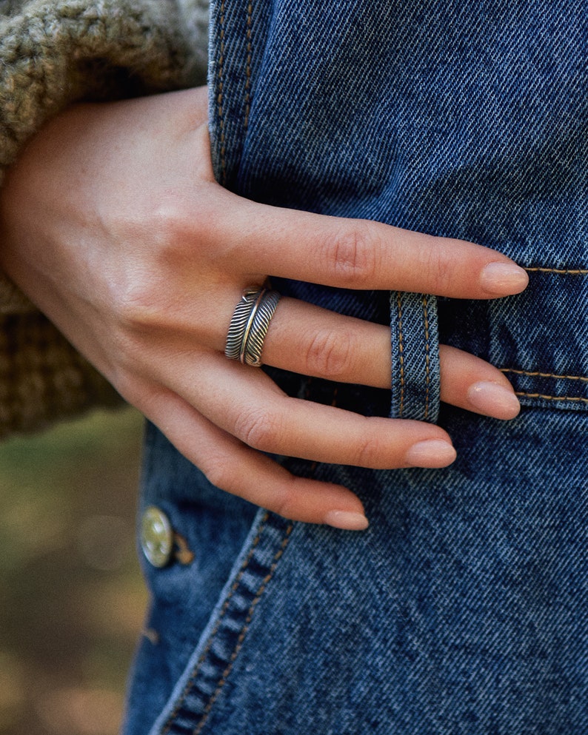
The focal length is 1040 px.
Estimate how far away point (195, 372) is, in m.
0.299
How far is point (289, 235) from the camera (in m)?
0.276
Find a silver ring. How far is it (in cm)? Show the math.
Pixel: (250, 326)
Endpoints: (239, 360), (263, 289)
Span in pixels = √((263 - 239)² + (360 - 289)²) = 75 px
Physical span ≈ 2.1 cm
Distance from the camera = focal length · physical span / span in pixels = 1040 · 2.1 / 75 = 29.1 cm
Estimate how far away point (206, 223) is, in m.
0.279
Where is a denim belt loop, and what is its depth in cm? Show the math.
Pixel: (414, 356)
Endpoints: (412, 294), (417, 420)
Span in pixels = √((417 - 412)² + (420 - 294)²) = 126 px
Physical span ≈ 3.4 cm
Distance from the camera = focal length · physical span / span in pixels = 1040 · 3.4 / 126 = 28.1 cm
